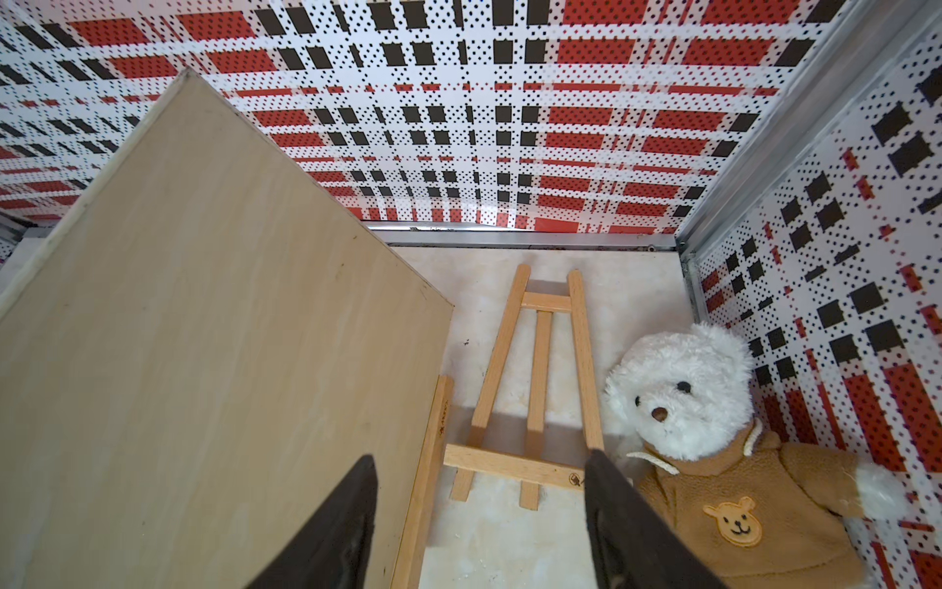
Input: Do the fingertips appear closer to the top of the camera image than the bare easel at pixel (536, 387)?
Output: No.
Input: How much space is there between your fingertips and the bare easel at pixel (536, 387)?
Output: 13 in.
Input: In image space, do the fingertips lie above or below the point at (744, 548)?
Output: Above.
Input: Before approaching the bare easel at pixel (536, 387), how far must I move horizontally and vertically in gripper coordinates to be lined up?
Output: Right: 3 in, then down: 8 in.
